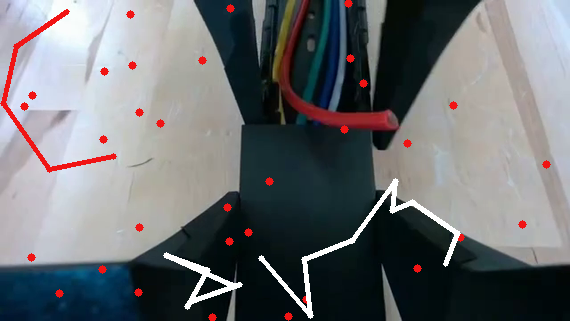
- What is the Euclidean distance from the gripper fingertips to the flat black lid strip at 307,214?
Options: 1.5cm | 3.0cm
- 1.5cm
